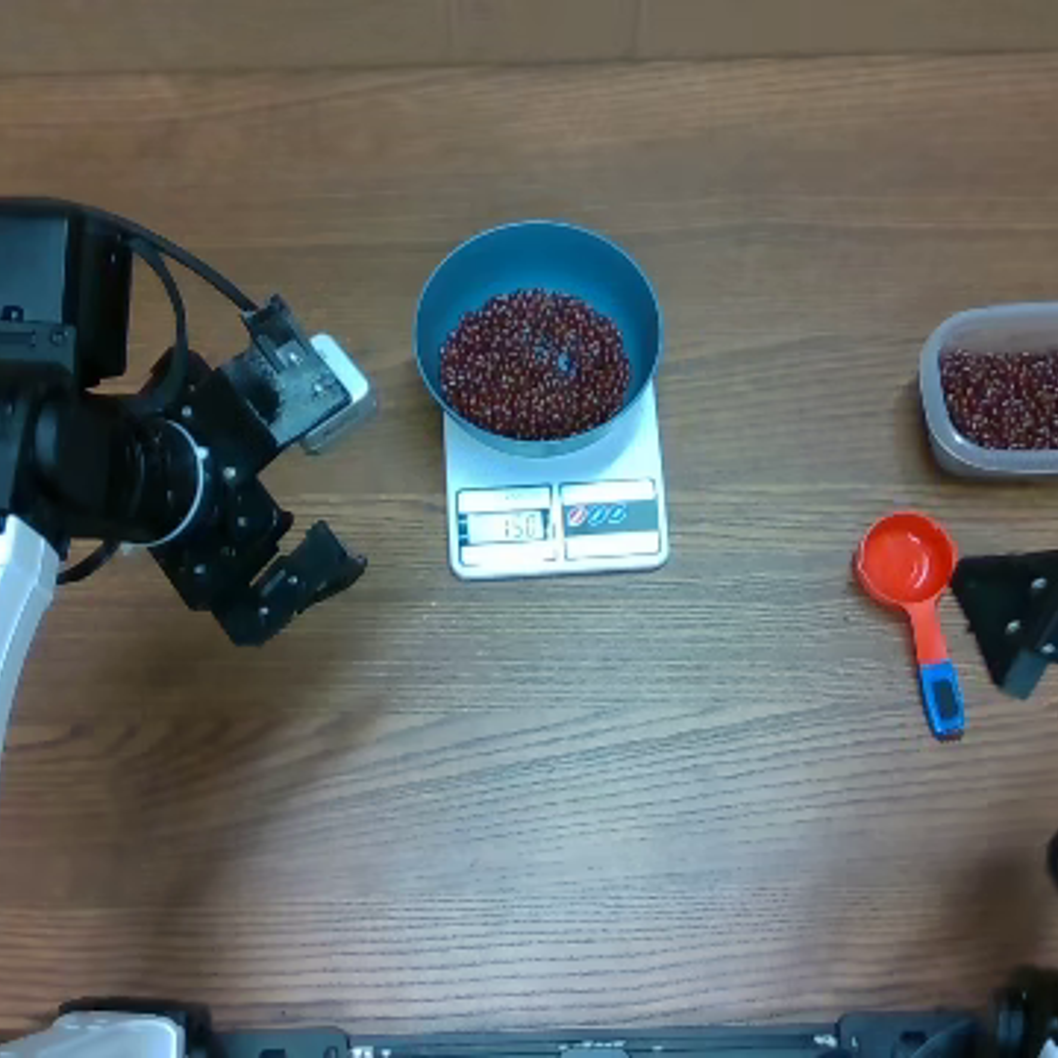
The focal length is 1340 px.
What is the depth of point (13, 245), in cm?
51.1
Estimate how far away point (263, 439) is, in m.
0.71
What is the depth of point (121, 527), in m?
0.56
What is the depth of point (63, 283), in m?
0.51
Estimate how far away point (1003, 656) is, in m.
0.57
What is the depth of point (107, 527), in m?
0.56
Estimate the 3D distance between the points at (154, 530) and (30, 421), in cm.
13.7
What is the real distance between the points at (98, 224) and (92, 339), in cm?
4.6
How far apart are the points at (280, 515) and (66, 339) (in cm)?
12.5
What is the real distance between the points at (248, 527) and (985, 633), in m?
0.33
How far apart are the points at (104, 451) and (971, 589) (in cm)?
38.5
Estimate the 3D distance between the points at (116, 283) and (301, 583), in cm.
15.3
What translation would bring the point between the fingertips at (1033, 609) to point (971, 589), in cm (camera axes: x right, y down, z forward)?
-4.2, -1.2, -3.4
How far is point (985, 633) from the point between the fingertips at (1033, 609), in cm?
7.4
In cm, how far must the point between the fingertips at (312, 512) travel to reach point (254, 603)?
9.8
